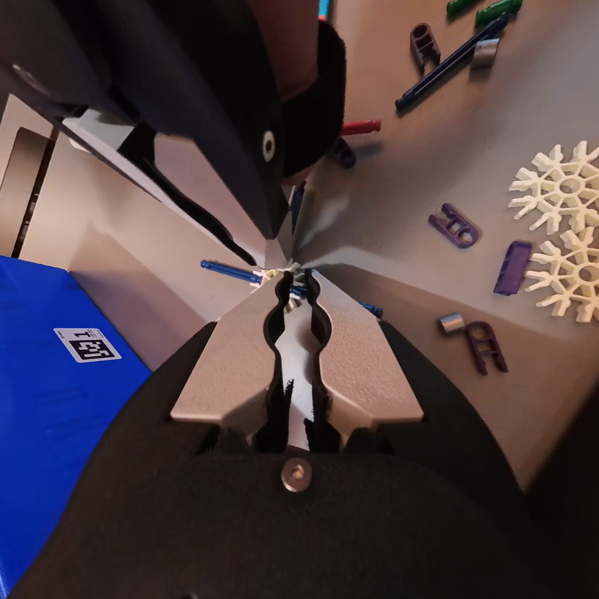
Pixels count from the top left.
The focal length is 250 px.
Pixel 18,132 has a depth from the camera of 338 millimeters.
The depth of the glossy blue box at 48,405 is 130 millimeters.
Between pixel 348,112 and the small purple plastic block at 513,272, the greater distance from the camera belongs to pixel 348,112.
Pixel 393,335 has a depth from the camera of 89 millimeters.
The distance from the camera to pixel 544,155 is 107 millimeters.
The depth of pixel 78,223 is 263 millimeters.
